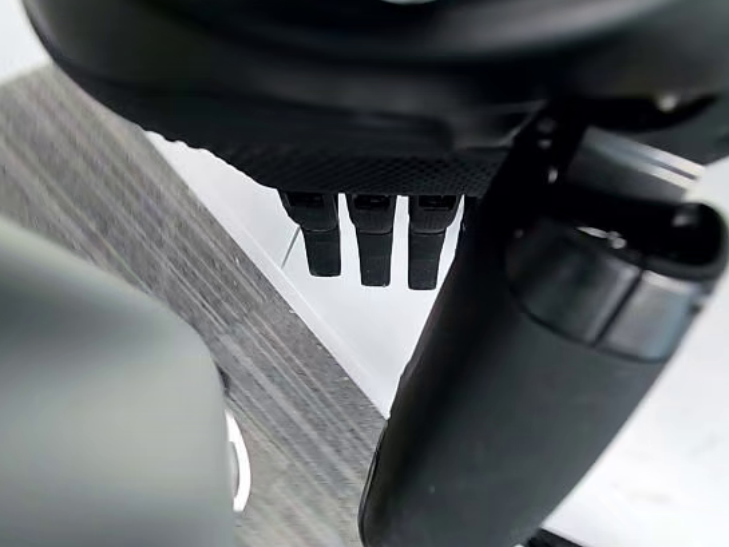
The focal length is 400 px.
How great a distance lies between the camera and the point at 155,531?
0.473ft

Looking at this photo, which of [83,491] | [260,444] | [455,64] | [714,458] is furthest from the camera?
[260,444]

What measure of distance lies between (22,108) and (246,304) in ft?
1.311

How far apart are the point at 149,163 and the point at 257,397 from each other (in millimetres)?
383

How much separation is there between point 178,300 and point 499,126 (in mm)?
625

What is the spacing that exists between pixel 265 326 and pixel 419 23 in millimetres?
617

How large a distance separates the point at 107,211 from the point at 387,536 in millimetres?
666

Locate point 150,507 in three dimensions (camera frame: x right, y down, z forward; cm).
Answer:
(-7.9, 8.6, 14.6)

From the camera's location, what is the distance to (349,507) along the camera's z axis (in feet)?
1.946

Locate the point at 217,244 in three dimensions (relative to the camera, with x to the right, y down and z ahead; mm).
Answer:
(-223, -43, 637)

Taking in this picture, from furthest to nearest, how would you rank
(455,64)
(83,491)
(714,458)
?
(714,458) → (83,491) → (455,64)

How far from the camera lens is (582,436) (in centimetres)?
4.7

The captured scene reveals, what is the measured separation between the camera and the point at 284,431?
0.596m

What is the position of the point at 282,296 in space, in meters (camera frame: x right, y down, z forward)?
(-0.128, 0.037, 0.642)

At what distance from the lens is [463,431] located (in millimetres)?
50

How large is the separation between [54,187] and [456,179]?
0.688 metres

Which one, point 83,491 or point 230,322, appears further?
point 230,322

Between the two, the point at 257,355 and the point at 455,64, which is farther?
the point at 257,355

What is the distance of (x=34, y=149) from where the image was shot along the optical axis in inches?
23.71

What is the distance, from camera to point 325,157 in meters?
0.075

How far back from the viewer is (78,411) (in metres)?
0.147

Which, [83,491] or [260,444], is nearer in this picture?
[83,491]

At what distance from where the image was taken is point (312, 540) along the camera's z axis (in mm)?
567
